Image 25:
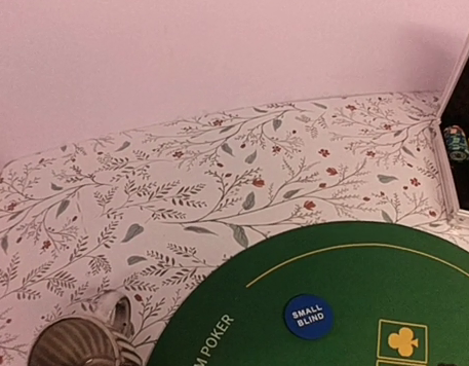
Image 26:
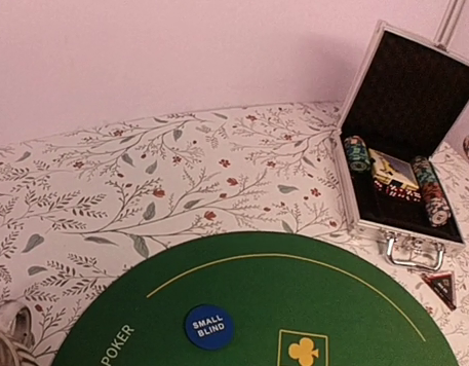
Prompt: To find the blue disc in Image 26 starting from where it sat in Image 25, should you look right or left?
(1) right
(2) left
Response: 2

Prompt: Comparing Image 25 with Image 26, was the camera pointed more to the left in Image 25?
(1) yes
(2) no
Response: 1

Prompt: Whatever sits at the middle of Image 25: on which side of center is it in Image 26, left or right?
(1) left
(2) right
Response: 1

